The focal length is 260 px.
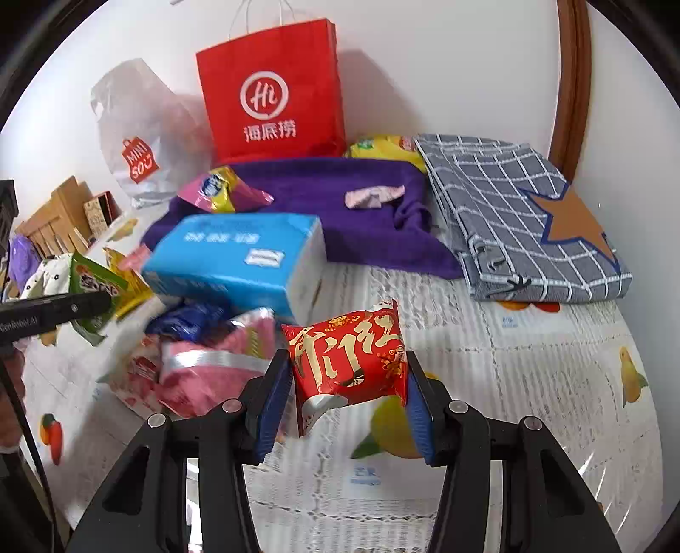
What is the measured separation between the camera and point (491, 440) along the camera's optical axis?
0.200ft

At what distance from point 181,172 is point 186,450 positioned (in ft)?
1.614

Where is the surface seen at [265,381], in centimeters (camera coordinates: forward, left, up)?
(8.9, 2.9, -3.4)

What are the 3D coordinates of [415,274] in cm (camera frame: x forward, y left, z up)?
(24.0, -6.6, 1.4)

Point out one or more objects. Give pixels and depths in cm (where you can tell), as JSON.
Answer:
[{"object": "glossy red packet", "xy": [349, 362], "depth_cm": 9.9}, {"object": "lace-patterned tablecloth", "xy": [510, 366]}]

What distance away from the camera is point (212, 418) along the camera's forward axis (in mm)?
66

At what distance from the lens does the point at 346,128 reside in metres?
0.445

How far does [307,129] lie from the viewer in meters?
0.350

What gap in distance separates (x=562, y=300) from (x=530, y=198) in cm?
18.9

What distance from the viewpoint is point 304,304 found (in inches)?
7.81

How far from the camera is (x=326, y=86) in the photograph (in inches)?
11.59

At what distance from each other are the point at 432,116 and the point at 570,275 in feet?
1.263

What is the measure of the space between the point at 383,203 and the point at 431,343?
0.193 meters

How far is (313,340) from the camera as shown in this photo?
108mm

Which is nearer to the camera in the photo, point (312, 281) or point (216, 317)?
point (216, 317)

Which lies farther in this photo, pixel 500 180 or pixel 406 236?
pixel 500 180

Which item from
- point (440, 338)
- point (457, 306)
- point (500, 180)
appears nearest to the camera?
point (440, 338)

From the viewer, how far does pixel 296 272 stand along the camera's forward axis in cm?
17.4
